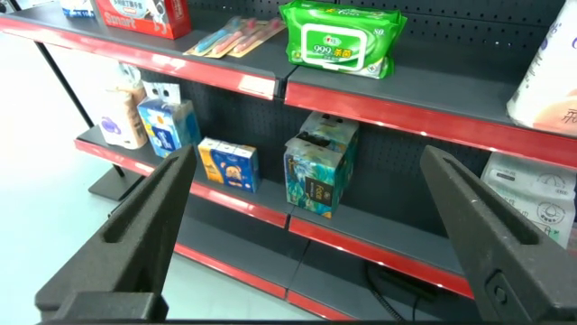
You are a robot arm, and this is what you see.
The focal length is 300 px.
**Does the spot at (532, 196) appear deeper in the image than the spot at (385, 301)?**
no

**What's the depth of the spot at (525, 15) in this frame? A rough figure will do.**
The spot at (525, 15) sits about 57 cm away.

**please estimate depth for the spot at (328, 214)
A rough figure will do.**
79 cm from the camera.

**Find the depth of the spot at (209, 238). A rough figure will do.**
Looks like 114 cm.

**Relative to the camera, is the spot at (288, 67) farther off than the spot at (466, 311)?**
no

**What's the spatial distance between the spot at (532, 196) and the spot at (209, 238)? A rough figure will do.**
Looks like 100 cm.

